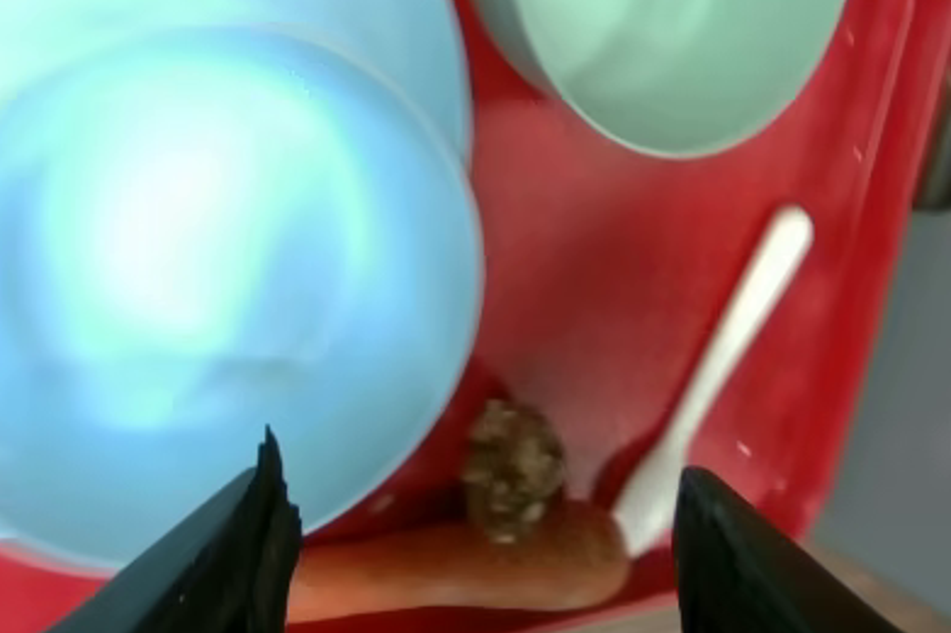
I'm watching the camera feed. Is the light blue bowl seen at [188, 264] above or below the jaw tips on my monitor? In the frame, the light blue bowl seen at [188, 264] is above the jaw tips.
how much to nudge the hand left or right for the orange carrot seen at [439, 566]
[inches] That's 0.5 in left.
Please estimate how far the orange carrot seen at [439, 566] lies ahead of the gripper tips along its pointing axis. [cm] That'd be 10.5 cm.
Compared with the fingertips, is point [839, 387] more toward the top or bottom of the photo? Point [839, 387] is nearer the top of the photo than the fingertips.
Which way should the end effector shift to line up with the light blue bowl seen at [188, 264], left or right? My answer: left.
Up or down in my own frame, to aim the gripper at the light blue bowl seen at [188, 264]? Shift down.
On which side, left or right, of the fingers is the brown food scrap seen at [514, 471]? From what I can see, right.
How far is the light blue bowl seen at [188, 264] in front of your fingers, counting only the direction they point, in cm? 10.9 cm along the approach axis.
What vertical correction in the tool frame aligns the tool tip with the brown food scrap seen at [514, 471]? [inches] Shift 4.3 in down.
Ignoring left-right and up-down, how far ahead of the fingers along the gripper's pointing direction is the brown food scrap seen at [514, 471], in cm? I'd say 12.2 cm.
